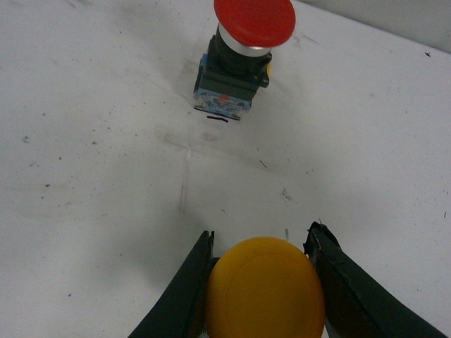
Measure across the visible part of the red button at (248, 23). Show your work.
Physical size ≈ 3.4 cm
Endpoints: (221, 23), (294, 23)
Size in pixels = 294 - 221 = 73 px
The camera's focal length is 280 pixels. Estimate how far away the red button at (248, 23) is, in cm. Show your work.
Depth = focal length × physical size / size in pixels = 280 × 3.4 / 73 = 13.0 cm
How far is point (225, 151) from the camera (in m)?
0.182
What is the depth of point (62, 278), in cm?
14.0
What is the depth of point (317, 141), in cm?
20.2
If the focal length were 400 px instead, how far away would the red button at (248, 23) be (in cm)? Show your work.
Depth = focal length × physical size / size in pixels = 400 × 3.4 / 73 = 18.6 cm
